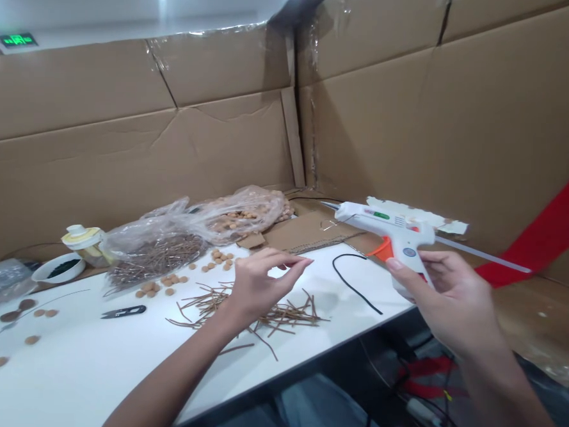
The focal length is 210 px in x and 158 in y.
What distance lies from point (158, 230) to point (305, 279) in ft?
1.291

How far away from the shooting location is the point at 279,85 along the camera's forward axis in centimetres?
60.0

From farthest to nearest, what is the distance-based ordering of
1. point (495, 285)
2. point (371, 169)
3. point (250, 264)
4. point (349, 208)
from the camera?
point (371, 169) → point (495, 285) → point (349, 208) → point (250, 264)

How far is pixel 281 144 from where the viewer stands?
28.43 inches

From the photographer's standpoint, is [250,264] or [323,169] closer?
[250,264]

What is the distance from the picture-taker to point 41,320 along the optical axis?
37.2 cm

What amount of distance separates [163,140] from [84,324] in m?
0.600

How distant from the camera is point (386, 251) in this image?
25.3cm

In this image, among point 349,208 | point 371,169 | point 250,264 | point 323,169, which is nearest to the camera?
point 250,264

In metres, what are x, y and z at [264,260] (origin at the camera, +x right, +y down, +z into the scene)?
(-0.023, 0.068, 0.229)

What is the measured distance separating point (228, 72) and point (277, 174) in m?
0.421

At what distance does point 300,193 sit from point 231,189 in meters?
0.278

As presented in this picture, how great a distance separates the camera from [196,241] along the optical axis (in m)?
0.541

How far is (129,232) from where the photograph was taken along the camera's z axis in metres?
0.443

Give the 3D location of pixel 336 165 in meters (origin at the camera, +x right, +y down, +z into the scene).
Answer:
(0.151, -0.196, 0.669)

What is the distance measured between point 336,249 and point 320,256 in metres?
0.045

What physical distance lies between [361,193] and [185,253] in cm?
54.4

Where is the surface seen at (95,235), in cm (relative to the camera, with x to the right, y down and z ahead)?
(-48.7, 7.9, 45.7)

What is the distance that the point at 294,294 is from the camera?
1.332 feet

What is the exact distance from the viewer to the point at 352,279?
433 millimetres

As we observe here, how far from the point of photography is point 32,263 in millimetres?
514

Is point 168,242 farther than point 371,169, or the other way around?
point 371,169
